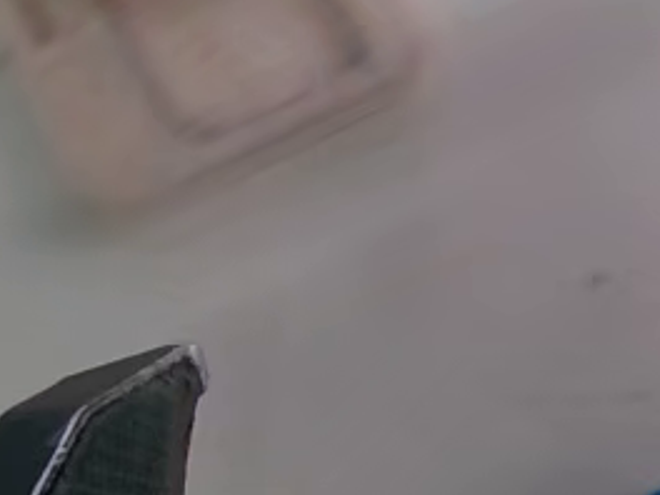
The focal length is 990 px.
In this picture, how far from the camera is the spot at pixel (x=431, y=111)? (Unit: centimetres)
16 cm or so.
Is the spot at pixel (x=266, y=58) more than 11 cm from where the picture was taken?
Yep
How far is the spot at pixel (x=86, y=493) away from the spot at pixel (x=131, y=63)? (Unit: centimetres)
roughly 11 cm
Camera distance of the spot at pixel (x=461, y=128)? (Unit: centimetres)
Its depth is about 16 cm.
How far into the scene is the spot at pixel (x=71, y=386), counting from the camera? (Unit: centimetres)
It's roughly 9 cm from the lens.
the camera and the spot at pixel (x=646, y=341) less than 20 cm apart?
Yep
